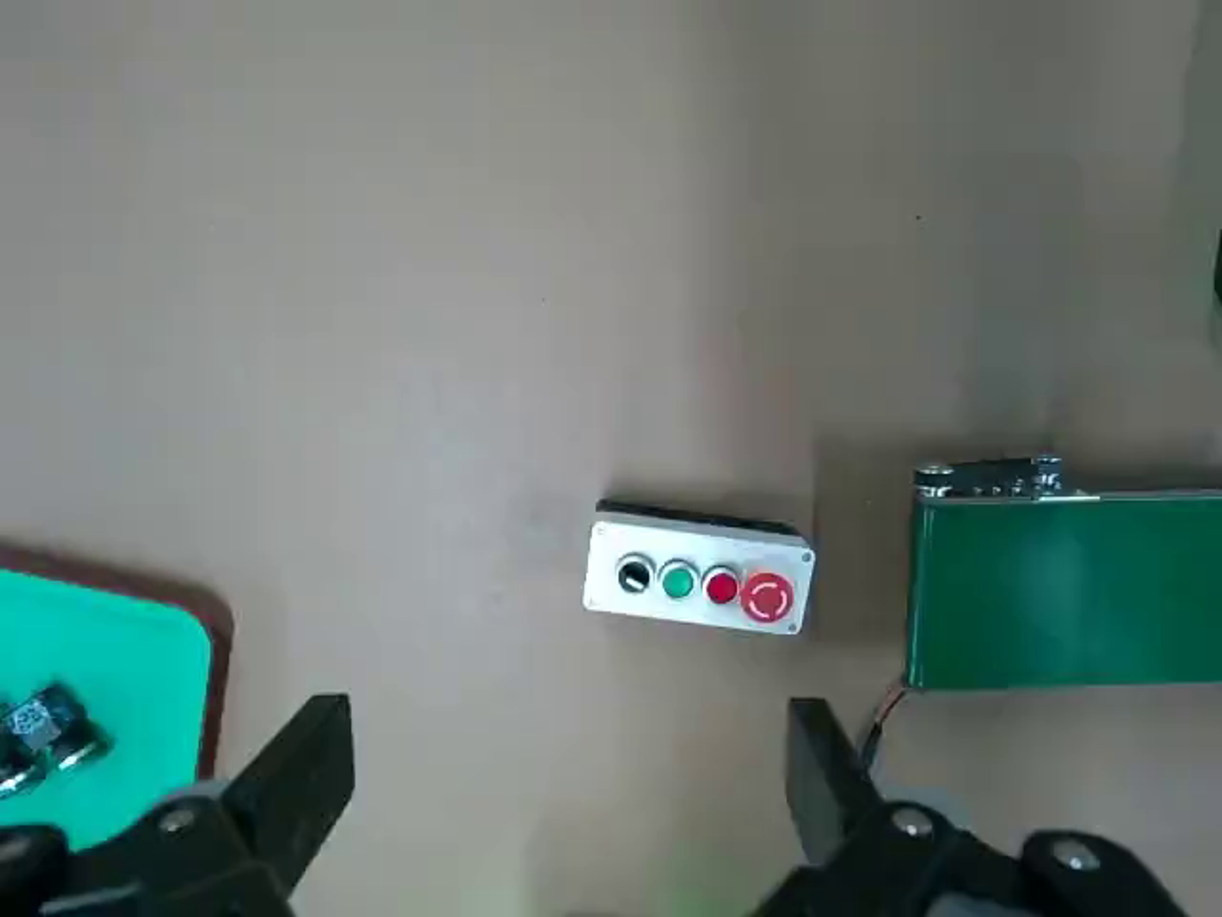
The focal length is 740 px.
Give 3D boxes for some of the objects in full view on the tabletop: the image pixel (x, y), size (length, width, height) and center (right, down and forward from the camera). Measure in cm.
push button control box: [737, 574]; [16.9, 7.7, 8.9]; [6.7, 8.1, 58.4] cm

